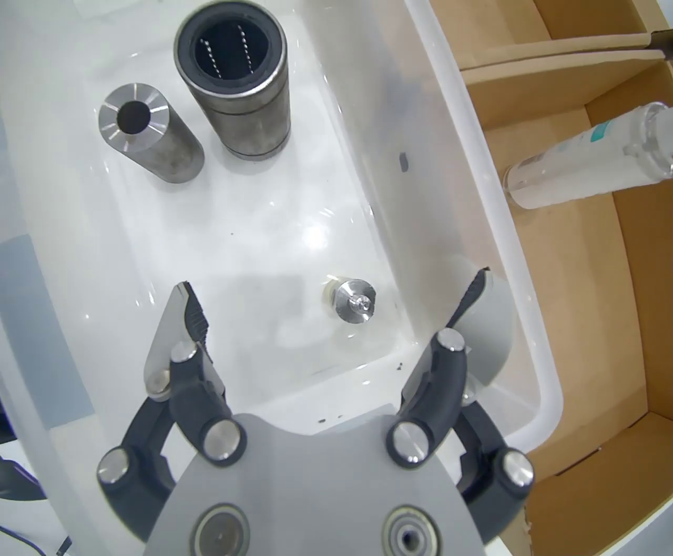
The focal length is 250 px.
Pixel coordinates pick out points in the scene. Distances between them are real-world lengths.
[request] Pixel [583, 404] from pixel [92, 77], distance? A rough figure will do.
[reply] 482 mm
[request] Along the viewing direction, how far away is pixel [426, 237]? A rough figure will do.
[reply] 139 mm
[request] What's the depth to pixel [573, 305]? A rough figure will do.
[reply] 202 mm
